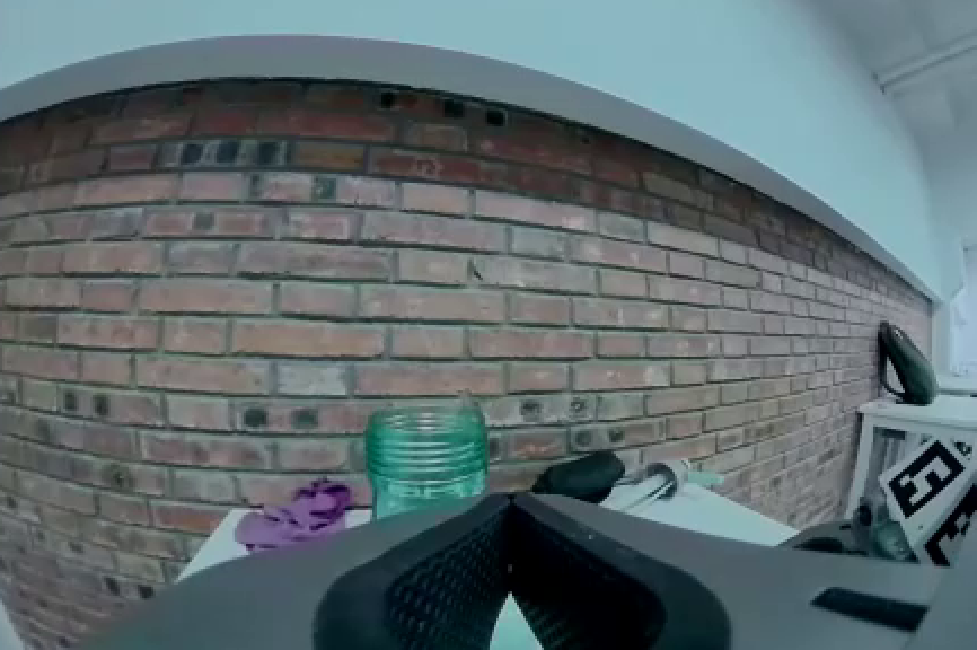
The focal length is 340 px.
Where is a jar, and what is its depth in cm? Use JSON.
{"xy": [425, 452], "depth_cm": 15.3}
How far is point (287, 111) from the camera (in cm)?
44.7
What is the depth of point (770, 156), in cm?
62.4
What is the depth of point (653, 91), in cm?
50.1
